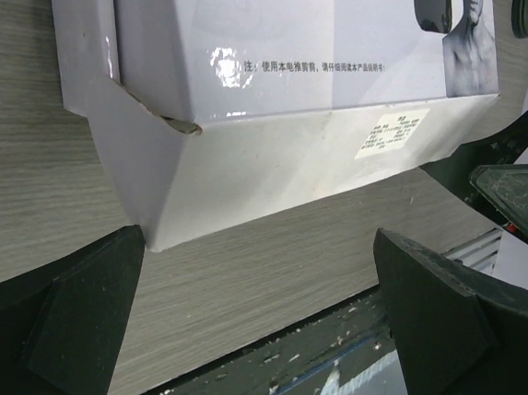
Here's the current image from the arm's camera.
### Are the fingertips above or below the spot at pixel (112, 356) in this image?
above

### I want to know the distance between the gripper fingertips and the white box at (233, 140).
approx. 1.5 inches

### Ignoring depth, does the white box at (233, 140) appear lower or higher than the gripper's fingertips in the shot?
higher

